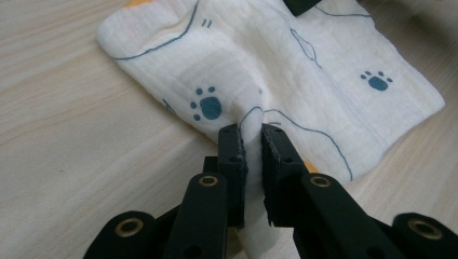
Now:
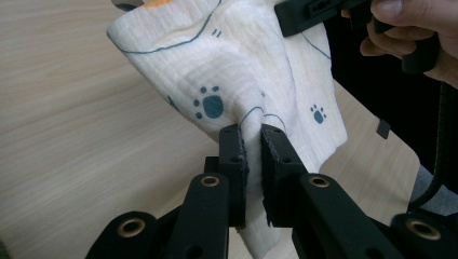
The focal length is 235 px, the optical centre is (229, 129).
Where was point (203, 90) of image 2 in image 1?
moved
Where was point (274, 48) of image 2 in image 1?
moved
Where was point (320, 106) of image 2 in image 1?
moved
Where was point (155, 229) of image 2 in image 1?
on the gripper
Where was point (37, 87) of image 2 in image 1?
out of view
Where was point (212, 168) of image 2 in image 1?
on the gripper
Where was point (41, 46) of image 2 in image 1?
out of view
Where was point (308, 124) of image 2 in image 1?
moved
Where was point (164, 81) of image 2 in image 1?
moved
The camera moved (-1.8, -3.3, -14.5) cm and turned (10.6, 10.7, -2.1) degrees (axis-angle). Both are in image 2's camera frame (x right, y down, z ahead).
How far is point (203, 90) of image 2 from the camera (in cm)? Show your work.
In image 1: it moved, so can't triangulate
Estimated depth ≈ 9.9 cm
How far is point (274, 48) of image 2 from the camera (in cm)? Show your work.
In image 1: it moved, so can't triangulate
Estimated depth ≈ 12.1 cm
